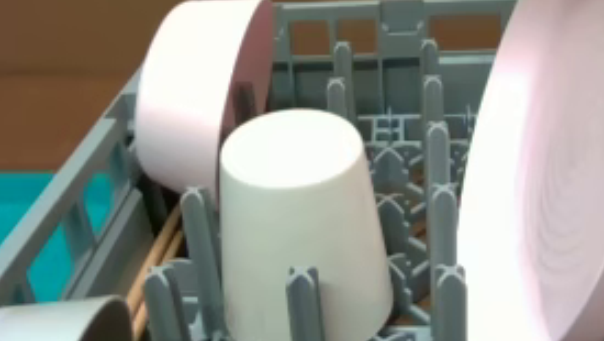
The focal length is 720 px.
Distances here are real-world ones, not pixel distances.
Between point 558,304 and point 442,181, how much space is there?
135 millimetres

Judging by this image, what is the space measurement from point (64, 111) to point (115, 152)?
275 millimetres

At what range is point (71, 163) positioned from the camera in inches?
12.56

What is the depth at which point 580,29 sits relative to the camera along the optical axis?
0.300 meters

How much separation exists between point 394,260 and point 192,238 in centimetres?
11.2

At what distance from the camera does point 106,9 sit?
64.1cm

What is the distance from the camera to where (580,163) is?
0.288 metres

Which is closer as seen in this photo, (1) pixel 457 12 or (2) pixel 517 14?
(2) pixel 517 14

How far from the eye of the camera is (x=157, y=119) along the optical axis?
1.123 ft

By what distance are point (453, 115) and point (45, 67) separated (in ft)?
1.334

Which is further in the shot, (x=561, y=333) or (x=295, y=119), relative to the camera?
(x=295, y=119)

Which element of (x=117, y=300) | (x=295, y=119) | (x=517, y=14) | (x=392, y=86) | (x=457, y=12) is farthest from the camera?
(x=392, y=86)

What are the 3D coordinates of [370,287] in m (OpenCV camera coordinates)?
(0.028, 0.047, 0.296)

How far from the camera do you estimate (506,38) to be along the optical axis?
34.2 cm

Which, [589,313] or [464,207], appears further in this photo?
[464,207]

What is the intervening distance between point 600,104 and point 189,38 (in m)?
0.188

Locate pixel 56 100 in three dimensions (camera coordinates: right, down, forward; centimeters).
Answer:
(-21.6, -6.3, 63.4)

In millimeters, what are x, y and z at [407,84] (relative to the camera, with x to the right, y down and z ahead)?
(73, -60, 487)

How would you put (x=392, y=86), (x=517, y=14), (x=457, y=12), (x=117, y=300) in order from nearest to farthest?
(x=117, y=300), (x=517, y=14), (x=457, y=12), (x=392, y=86)

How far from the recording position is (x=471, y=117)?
48.2 centimetres

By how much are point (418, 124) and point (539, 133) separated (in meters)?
0.166

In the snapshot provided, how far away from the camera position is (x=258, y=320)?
29.8 cm

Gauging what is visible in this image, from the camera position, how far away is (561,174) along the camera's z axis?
30.1 cm
